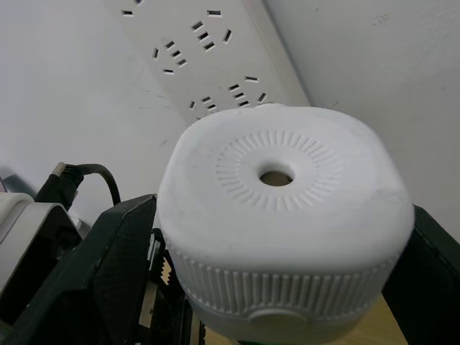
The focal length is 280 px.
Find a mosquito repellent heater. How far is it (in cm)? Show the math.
Pixel: (284, 215)
Edge pixels: (157, 216), (411, 231)
Size in pixels = sqrt((411 - 157)**2 + (231 - 216)**2) = 254 px
Actual size ~ 5.9 cm
Distance = focal length * actual size / size in pixels = 280 * 5.9 / 254 = 6.5 cm
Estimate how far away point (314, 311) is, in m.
0.063
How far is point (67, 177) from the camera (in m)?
0.135
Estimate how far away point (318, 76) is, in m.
0.176
